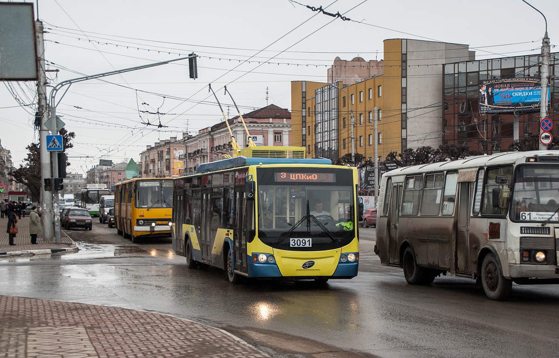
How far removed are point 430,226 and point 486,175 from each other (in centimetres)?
213

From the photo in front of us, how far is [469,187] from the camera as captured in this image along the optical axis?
1215 centimetres

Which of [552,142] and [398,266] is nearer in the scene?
[398,266]

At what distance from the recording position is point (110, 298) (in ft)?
38.5

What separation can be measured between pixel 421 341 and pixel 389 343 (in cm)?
42

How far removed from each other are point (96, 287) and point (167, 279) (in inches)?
74.5

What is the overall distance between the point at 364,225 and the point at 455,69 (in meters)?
25.3

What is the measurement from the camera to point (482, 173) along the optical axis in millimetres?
11781

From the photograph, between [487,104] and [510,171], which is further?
[487,104]

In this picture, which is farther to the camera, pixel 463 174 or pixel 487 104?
pixel 487 104

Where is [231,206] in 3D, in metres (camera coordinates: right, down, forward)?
(-1.03, 0.60, 13.77)

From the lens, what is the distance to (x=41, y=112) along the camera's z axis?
1126 inches

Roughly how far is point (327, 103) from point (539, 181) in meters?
68.6

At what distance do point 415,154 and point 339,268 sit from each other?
3904cm

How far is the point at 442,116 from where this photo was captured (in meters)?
65.3

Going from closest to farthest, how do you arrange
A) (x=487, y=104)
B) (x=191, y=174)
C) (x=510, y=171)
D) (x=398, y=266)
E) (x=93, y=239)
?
(x=510, y=171) → (x=398, y=266) → (x=191, y=174) → (x=93, y=239) → (x=487, y=104)

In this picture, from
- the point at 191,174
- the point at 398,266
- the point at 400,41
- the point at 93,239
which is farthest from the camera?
the point at 400,41

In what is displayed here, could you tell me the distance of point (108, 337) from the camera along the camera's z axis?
7.68m

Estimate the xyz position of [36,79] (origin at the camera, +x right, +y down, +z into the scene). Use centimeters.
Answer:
(-220, -90, 578)

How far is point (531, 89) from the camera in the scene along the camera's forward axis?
49.7 meters

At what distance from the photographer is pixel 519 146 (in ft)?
134

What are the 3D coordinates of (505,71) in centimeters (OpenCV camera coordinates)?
(2130, -1013, 6019)

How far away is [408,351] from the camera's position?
7.30 meters
